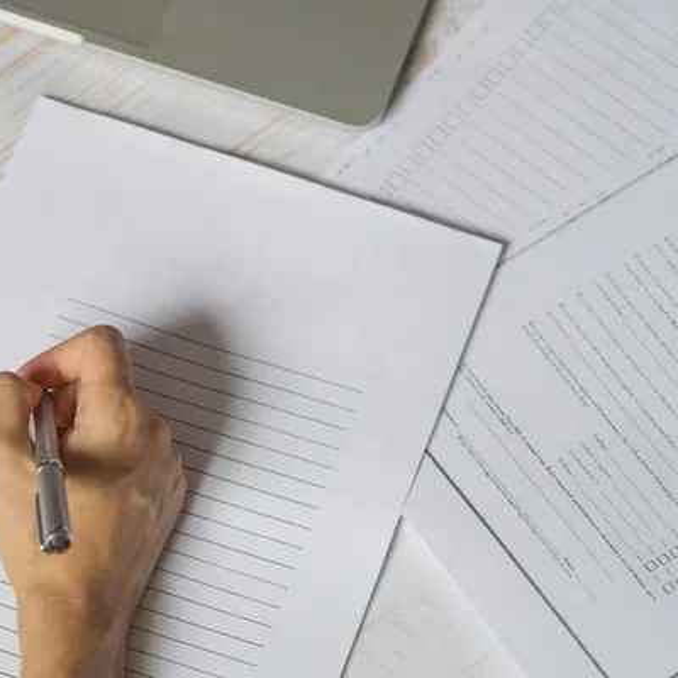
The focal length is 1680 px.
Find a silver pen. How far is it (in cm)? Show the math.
Location: (50, 482)
Endpoints: (44, 392), (56, 551)
Size in pixels = sqrt((56 - 44)**2 + (551 - 392)**2) = 159 px
Real size ~ 6.4 cm
Depth = focal length * real size / size in pixels = 1680 * 6.4 / 159 = 67.6 cm
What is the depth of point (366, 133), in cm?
80.9
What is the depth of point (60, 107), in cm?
81.6
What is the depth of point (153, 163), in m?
0.807
